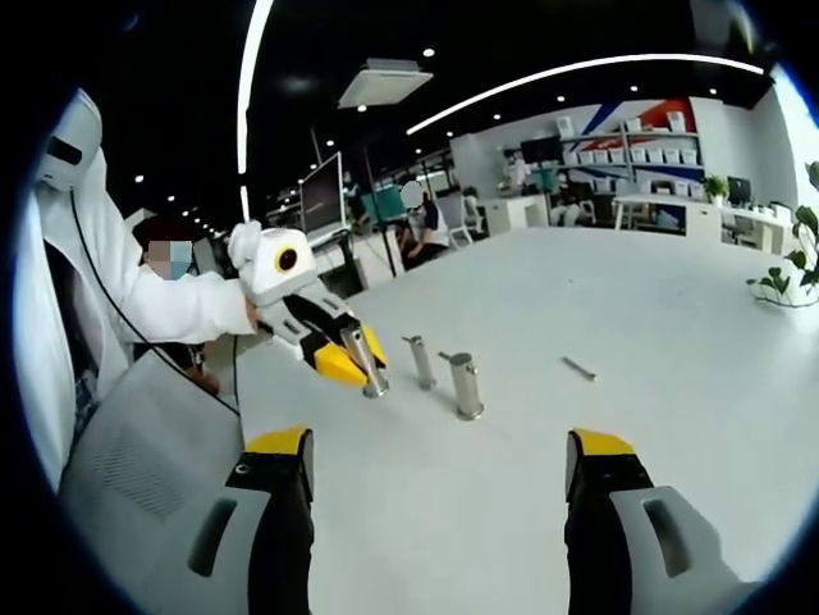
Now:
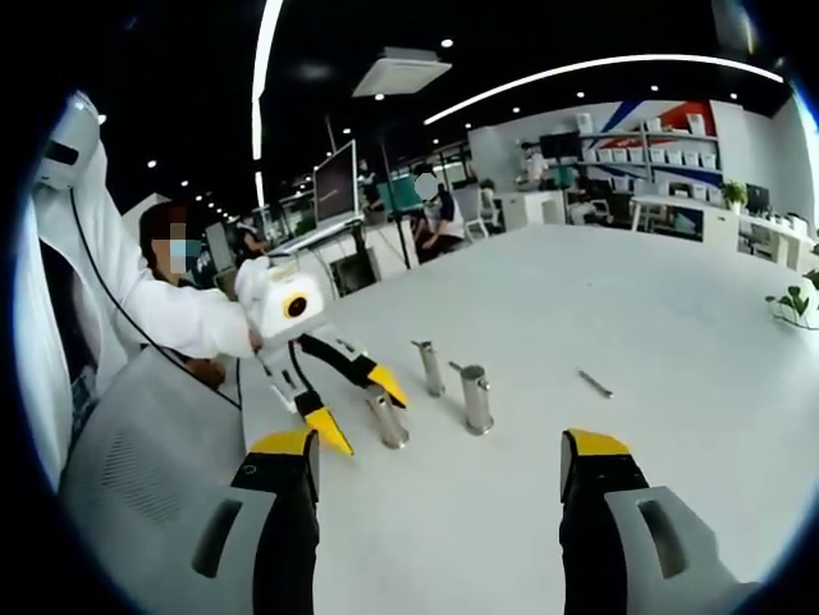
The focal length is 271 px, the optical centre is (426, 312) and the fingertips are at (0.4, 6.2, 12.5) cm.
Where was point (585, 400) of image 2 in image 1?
[569, 383]
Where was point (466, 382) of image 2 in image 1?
[455, 368]
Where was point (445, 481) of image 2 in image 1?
[440, 465]
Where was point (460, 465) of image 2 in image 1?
[453, 450]
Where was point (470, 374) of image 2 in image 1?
[458, 360]
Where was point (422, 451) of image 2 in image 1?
[416, 439]
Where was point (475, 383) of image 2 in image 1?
[463, 368]
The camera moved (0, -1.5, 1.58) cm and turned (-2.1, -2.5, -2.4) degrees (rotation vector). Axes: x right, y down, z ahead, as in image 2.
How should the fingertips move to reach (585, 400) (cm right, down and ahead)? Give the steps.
Match in image 1: (569, 383)
Lens distortion: too large to triangulate
Estimated depth ≈ 21.9 cm
Right of the camera ≈ 15.3 cm
Down from the camera ≈ 8.4 cm
Offset = (right, down, depth) − fingertips = (15.3, 8.4, 21.9) − (0.4, 6.2, 12.5) = (14.9, 2.2, 9.4) cm
Would closing now pinch that exact spot? no
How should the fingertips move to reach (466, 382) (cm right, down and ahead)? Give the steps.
Match in image 1: (455, 368)
Lens distortion: small
Without the rotation = (455, 368) rotated by (2.1, 2.5, 2.4) degrees = (465, 359)
Disparity in y = 359 − 382 = -23 px
Pixels from centre = 359 − 312 = 47 px
Depth = (focal length × move down − pixels from centre × move ahead) / disparity = (271 × (-1.5) − 47 × 1.58) / (-23) = (-406.5 − 74.26) / (-23) = -480.76 / (-23) = 20.9 cm
Right of the camera ≈ 3.2 cm
Down from the camera ≈ 5.5 cm
Offset = (right, down, depth) − fingertips = (3.2, 5.5, 20.9) − (0.4, 6.2, 12.5) = (2.8, -0.7, 8.4) cm
Would closing now pinch that exact spot? no
